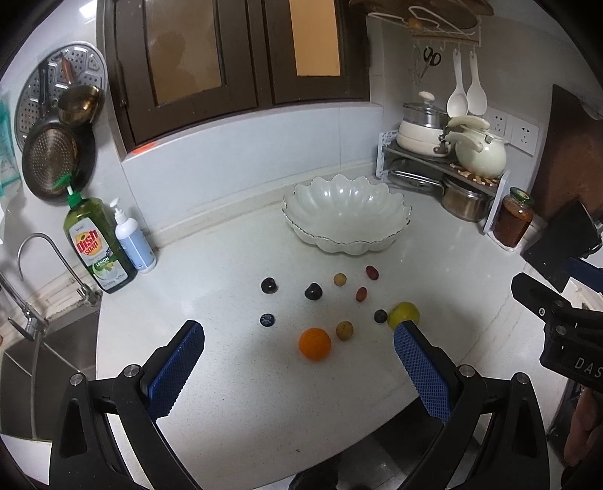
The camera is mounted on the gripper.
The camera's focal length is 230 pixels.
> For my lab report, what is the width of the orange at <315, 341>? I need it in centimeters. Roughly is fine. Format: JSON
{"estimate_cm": 5}
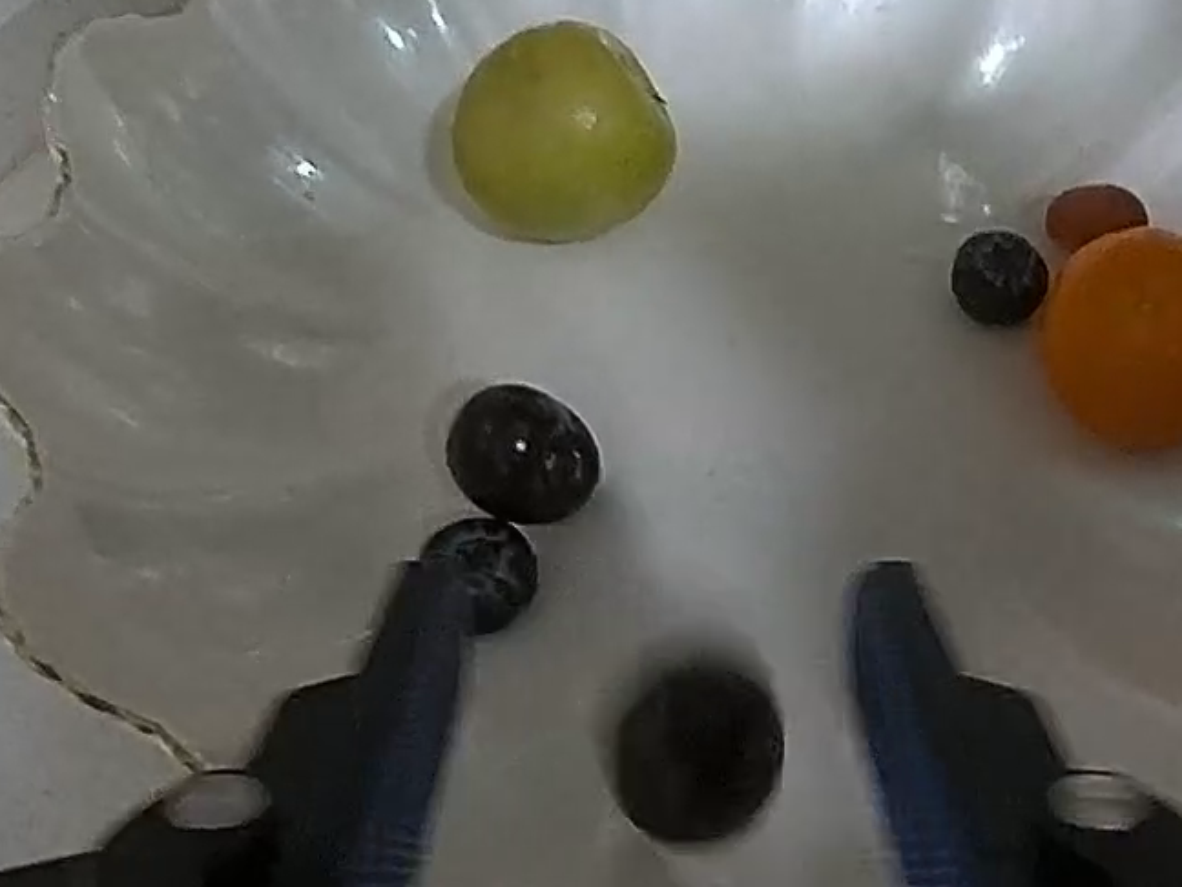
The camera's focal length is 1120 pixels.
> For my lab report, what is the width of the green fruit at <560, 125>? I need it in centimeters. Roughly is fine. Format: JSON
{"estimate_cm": 4}
